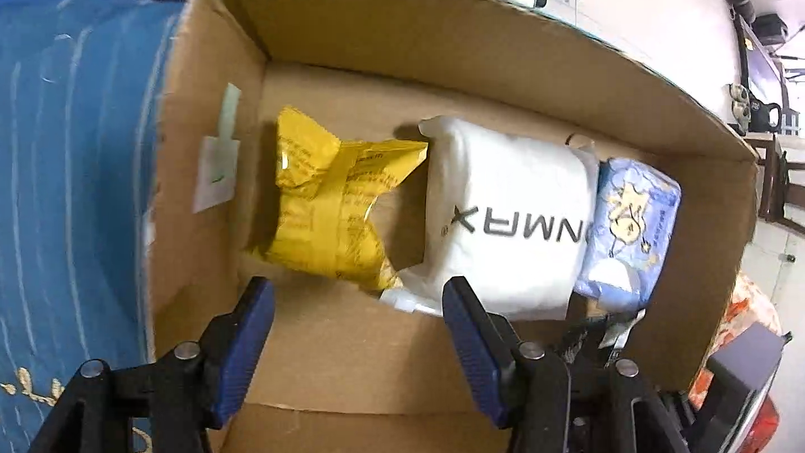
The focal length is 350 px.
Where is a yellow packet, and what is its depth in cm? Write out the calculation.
Position in the image: (332, 203)
Edges: (320, 275), (350, 141)
Span in the image = sqrt((350 - 320)^2 + (275 - 141)^2) = 137 px
Actual span ≈ 6.2 cm
Depth = focal length * actual span / span in the image = 350 * 6.2 / 137 = 15.8 cm
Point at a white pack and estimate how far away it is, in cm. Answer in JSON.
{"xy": [510, 214], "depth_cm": 15.3}
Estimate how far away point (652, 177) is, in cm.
16.3
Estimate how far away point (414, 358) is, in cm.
20.4
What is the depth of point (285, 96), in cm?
17.2
